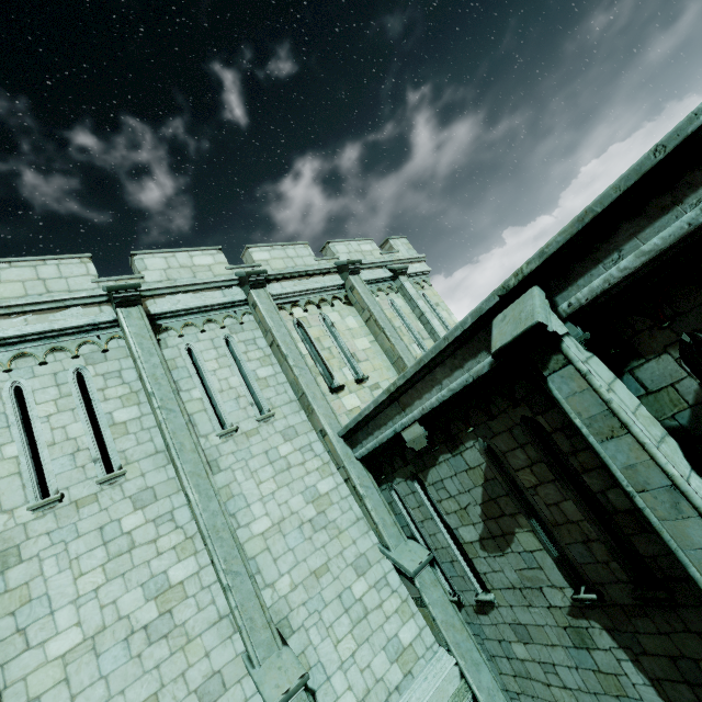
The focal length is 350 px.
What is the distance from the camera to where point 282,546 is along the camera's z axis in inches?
279

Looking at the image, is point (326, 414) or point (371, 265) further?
point (371, 265)

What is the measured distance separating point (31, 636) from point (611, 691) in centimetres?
850

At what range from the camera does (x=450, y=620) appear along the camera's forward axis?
7.09 m

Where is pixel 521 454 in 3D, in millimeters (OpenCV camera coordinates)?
(2618, 1591, 5387)

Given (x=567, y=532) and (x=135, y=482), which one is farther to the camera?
(x=135, y=482)

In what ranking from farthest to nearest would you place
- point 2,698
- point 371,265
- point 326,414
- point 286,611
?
1. point 371,265
2. point 326,414
3. point 286,611
4. point 2,698

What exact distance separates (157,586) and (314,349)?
6439 millimetres

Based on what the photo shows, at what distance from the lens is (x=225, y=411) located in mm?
8227

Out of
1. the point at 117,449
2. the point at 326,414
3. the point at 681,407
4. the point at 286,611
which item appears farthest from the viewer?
the point at 326,414

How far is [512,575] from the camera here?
6055mm

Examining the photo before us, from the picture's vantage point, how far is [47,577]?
18.2 feet

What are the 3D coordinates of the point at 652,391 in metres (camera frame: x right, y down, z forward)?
(3.42, 0.45, 3.98)

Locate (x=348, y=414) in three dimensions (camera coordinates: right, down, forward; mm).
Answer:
(-76, 1739, 9680)

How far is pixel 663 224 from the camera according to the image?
342 centimetres

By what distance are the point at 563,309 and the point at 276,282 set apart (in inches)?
331

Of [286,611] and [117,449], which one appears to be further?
[117,449]

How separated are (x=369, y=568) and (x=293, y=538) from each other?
1.77 meters

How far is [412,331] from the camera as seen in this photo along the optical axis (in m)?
12.9

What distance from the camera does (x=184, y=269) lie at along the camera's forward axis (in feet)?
31.7

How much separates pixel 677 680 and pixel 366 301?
999 centimetres

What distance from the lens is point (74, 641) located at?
5.25 metres

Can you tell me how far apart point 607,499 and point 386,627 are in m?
5.00
